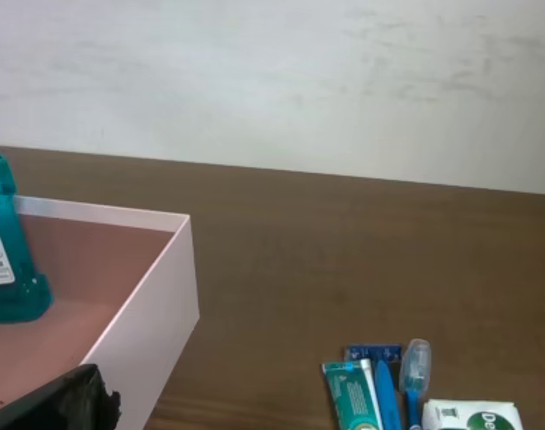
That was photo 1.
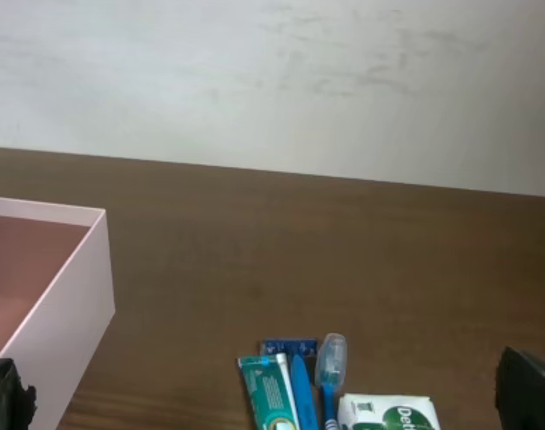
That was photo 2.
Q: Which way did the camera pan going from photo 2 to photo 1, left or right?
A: left
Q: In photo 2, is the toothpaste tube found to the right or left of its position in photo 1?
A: left
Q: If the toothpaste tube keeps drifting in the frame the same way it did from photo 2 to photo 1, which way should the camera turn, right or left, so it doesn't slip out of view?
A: right
